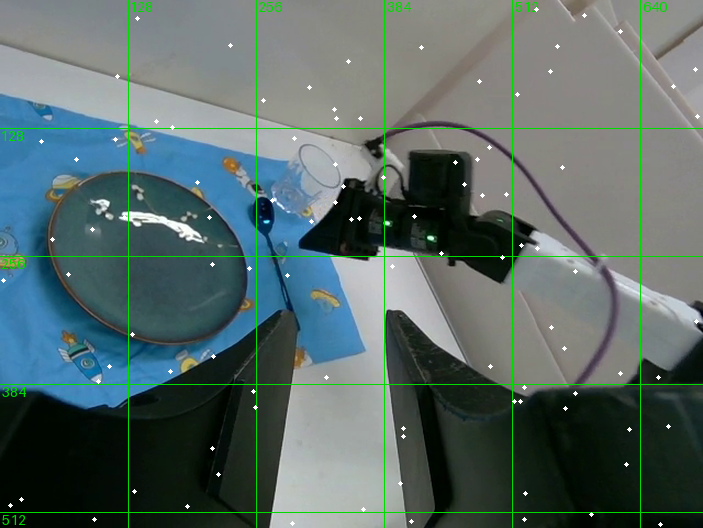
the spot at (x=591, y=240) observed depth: 0.790 meters
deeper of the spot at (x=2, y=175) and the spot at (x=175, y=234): The spot at (x=175, y=234)
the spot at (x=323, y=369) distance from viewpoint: 0.597 meters
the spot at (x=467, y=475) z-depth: 0.055 meters
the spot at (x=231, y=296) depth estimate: 0.520 meters
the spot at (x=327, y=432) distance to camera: 0.552 meters
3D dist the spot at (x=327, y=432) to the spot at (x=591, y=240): 0.591 meters
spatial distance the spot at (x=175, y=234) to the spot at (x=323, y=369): 0.262 meters
